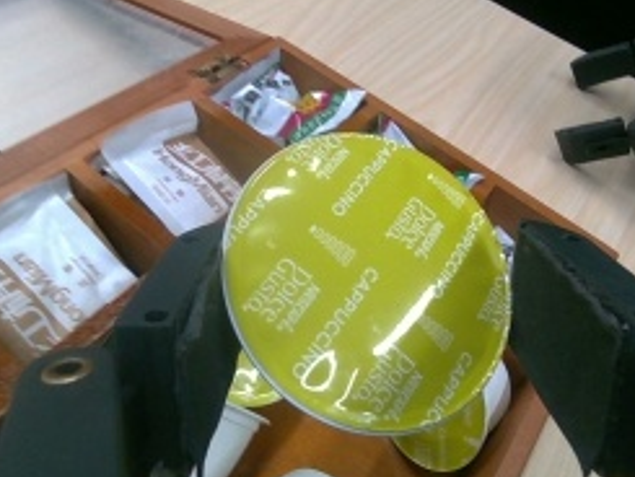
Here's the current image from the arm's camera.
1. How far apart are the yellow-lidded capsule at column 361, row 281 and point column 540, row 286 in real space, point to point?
Somewhere around 29 millimetres.
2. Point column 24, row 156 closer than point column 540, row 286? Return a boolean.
false
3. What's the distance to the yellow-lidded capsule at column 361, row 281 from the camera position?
94 millimetres from the camera.
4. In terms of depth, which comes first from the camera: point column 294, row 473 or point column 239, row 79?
Closer: point column 294, row 473
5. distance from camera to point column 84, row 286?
It's 198 millimetres away.
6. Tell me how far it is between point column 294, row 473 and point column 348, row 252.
It comes to 107 millimetres.
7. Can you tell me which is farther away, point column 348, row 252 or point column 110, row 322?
It's point column 110, row 322.
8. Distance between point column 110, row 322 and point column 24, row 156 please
82 millimetres or so.
